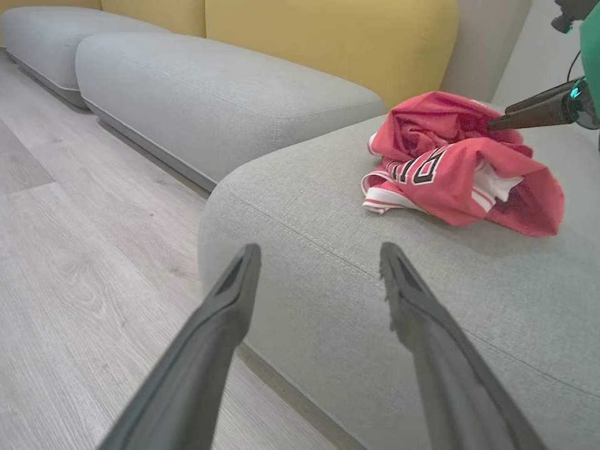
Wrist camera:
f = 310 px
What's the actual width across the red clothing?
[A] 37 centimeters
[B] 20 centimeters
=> B
